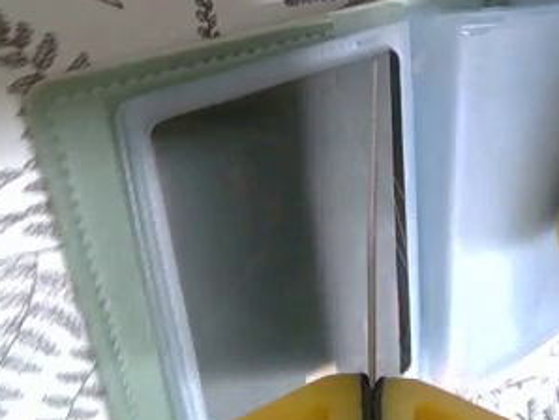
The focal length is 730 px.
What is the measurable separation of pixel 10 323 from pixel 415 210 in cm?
8.8

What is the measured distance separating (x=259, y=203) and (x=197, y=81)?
28 mm

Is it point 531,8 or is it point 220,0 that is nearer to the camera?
point 220,0

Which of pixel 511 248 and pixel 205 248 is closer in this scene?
pixel 205 248

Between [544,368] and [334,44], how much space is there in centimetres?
15.2

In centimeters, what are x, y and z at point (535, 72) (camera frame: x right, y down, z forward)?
(5.8, -3.1, 15.9)

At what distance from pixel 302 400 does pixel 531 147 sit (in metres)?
0.108

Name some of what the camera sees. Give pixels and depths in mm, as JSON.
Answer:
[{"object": "open grey-green card holder", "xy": [85, 203], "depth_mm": 133}]

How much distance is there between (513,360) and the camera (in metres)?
0.208

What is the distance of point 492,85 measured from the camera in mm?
155

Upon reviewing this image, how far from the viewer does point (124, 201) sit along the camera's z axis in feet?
0.446

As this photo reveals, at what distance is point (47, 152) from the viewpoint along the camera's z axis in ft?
0.415

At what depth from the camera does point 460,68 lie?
150 millimetres

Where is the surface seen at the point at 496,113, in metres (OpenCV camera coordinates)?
(0.049, -0.022, 0.159)

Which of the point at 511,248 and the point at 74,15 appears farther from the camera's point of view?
the point at 511,248

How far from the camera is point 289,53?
0.452 feet

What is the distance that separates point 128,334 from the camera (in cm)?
14.9

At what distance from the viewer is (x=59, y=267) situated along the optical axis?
138mm
